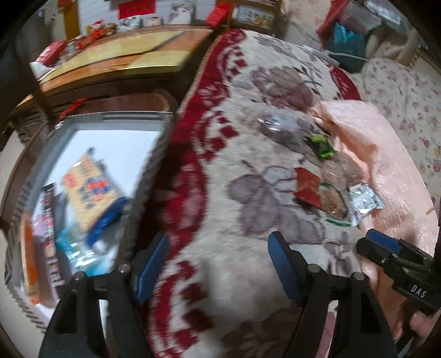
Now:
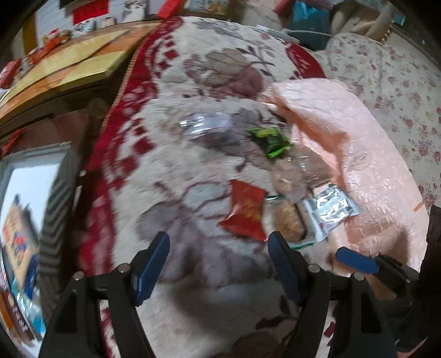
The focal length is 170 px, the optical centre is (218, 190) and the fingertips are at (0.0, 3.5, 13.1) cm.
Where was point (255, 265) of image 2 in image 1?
[314, 229]
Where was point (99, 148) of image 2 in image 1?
[183, 127]
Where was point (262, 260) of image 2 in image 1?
[319, 227]
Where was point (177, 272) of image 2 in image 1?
[262, 225]
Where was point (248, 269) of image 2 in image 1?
[310, 230]
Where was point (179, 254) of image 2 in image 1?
[264, 212]
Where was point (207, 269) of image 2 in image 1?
[283, 226]
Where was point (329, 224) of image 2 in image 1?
[361, 212]
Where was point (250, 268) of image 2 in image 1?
[311, 230]
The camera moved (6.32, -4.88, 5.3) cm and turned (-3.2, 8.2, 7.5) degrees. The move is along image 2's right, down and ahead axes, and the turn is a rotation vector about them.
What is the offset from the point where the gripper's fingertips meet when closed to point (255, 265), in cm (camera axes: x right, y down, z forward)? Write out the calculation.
Same point in image 1: (314, 229)
Lens distortion: significant, but it mostly cancels in the depth
Without the rotation = (314, 229) rotated by (3.2, -8.2, -7.5) degrees = (287, 207)
Parallax in y = 207 − 265 = -58 px
Pixels from centre = 207 − 190 = 17 px
Depth = (focal length × move down − pixels from centre × move ahead) / parallax = (170 × (-4.88) − 17 × 5.3) / (-58) = (-829.6 − 90.1) / (-58) = -919.7 / (-58) = 15.9 cm
Right of the camera ≈ 3.8 cm
Down from the camera ≈ 7.8 cm
From the fingertips = (right, down, depth) − fingertips = (3.8, 7.8, 15.9) − (0.0, 3.5, 13.1) = (3.8, 4.3, 2.8) cm
Is that point where the fingertips would close? no
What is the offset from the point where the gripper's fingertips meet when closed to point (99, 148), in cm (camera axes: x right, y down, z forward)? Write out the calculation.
Same point in image 1: (183, 127)
Lens distortion: too large to triangulate
Depth by eye ≈ 19.6 cm
Right of the camera ≈ -17.1 cm
Down from the camera ≈ -6.0 cm
From the fingertips = (right, down, depth) − fingertips = (-17.1, -6.0, 19.6) − (0.0, 3.5, 13.1) = (-17.1, -9.5, 6.5) cm
Is that point where the fingertips would close? no
